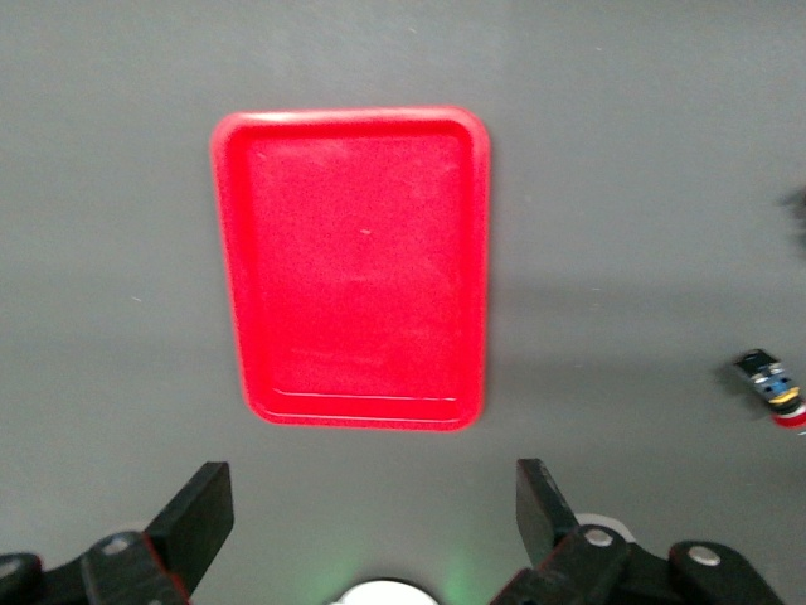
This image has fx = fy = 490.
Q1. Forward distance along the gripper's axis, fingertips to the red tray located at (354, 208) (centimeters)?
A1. 34.6

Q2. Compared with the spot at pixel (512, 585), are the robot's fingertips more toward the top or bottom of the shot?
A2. top

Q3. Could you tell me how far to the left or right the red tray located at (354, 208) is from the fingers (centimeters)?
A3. left 4.4

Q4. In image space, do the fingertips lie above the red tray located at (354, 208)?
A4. no

